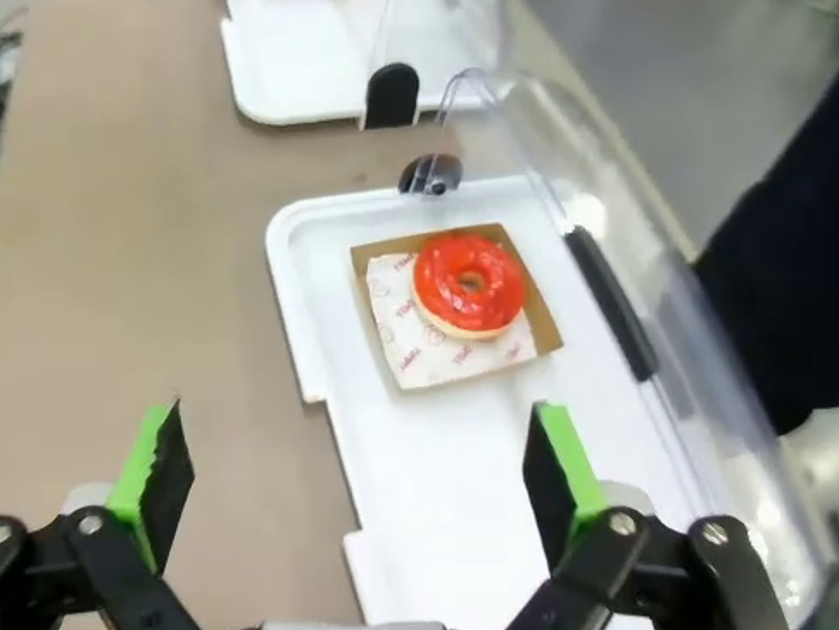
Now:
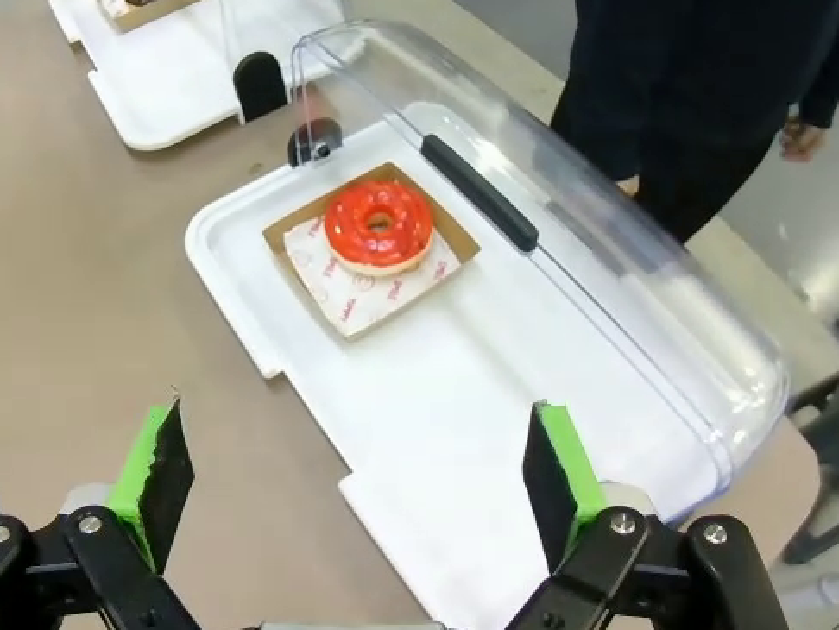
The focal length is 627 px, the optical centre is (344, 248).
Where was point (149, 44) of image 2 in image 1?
[291, 14]
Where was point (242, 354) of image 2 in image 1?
[289, 368]
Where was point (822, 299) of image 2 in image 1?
[823, 484]
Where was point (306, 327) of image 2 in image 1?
[363, 362]
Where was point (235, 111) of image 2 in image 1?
[358, 114]
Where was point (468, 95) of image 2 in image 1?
[620, 194]
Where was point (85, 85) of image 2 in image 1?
[214, 32]
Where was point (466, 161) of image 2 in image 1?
[608, 267]
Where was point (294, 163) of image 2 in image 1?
[404, 189]
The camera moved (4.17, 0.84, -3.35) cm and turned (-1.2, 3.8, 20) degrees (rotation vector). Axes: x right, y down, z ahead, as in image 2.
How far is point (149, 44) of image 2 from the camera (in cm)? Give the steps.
Match in image 1: (291, 14)
Lens distortion: too large to triangulate
Depth by eye ≈ 76.0 cm
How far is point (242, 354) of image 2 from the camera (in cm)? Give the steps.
Match in image 1: (289, 368)
Lens distortion: small
Without the rotation = (289, 368) rotated by (1.2, -3.8, -20) degrees = (290, 374)
Parallax in x = 290 − 242 = 48 px
Pixels from centre = 290 − 344 = -54 px
Depth = (focal length × move right − pixels from centre × move ahead) ÷ parallax = (627 × 4.17 − (-54) × (-3.35)) ÷ 48 = (2614.59 − 180.9) ÷ 48 = 2433.69 ÷ 48 = 50.7 cm
